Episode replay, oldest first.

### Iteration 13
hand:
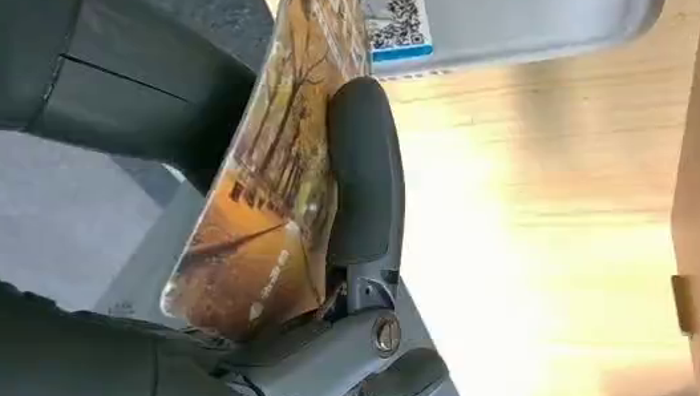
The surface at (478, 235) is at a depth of 27.3 centimeters.
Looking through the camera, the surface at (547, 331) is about 33.5 centimeters away.
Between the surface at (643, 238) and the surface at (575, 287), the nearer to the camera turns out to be the surface at (643, 238).
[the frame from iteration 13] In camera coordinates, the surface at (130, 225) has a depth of 186.1 centimeters.

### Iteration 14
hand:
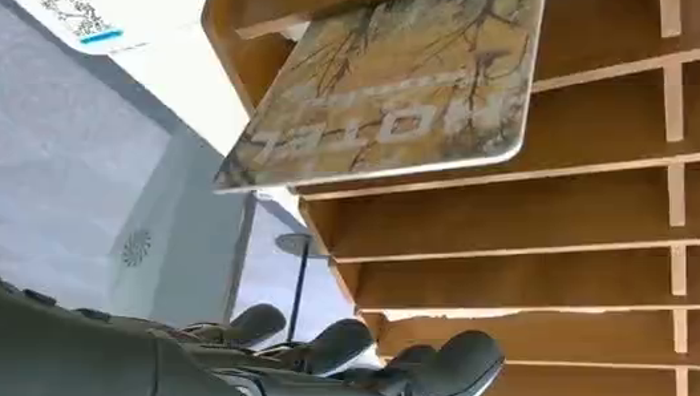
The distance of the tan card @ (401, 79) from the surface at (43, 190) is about 280.6 centimeters.
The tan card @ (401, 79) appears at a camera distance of 9.7 centimeters.
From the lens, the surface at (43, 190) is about 253.2 centimeters away.

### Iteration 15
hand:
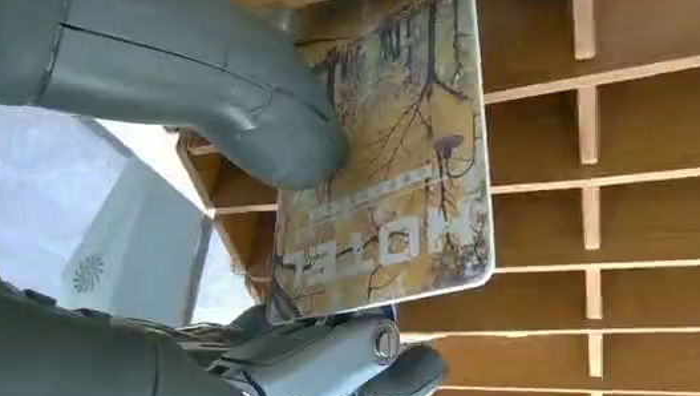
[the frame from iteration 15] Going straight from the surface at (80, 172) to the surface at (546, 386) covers 209.5 centimeters.
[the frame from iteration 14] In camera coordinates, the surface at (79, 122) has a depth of 193.8 centimeters.
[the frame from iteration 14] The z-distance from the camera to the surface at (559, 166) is 13.6 centimeters.
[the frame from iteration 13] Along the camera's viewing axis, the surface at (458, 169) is 23.8 centimeters out.
